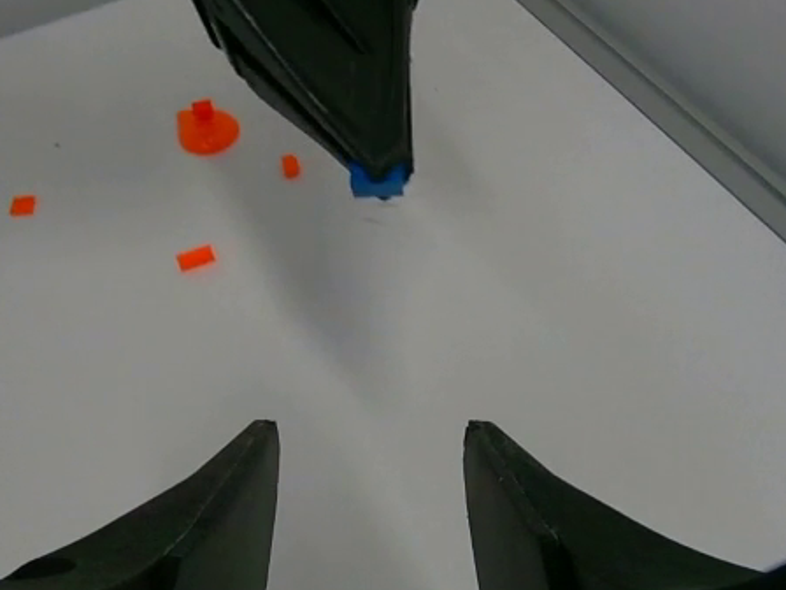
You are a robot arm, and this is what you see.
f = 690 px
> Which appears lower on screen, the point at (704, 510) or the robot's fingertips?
the point at (704, 510)
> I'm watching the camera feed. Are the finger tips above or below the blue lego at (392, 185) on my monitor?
below
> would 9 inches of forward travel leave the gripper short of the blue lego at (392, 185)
no
